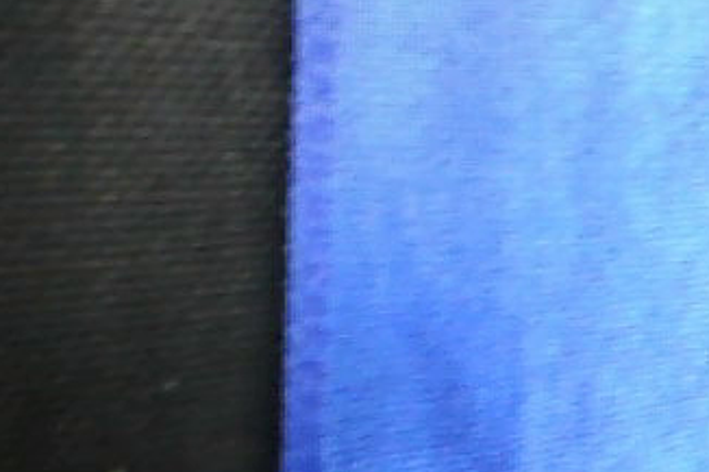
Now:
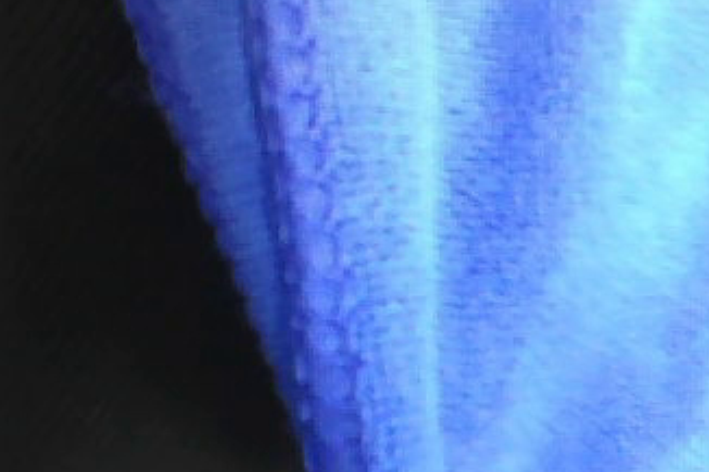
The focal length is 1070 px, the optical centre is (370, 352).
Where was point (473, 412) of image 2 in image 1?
out of view
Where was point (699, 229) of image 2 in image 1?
out of view
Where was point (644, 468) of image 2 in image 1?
out of view
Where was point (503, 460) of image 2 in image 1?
out of view
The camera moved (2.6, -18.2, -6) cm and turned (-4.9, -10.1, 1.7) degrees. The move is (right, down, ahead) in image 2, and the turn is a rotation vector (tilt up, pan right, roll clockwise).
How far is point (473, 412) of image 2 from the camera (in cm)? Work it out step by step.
In image 1: out of view, so can't triangulate
Depth ≈ 14.2 cm
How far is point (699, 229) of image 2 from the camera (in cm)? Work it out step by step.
In image 1: out of view, so can't triangulate
Depth ≈ 15.6 cm
